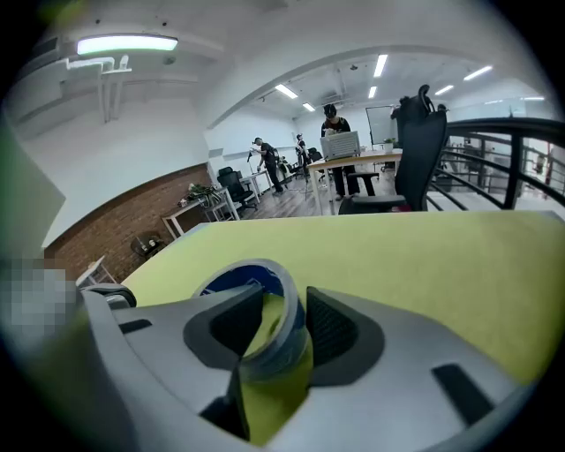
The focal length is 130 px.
**What's the camera-distance offset of the spot at (272, 188) beyond the spot at (252, 210) (cm)?**
around 145 cm

**Find which of the spot at (390, 184) and the spot at (238, 184) lies farther from the camera.**
the spot at (238, 184)

**Distance, the spot at (390, 184) to the spot at (252, 210) (cm)?**
around 308 cm

**What's the z-distance of the spot at (195, 129) from the camera (cm)?**
around 223 cm

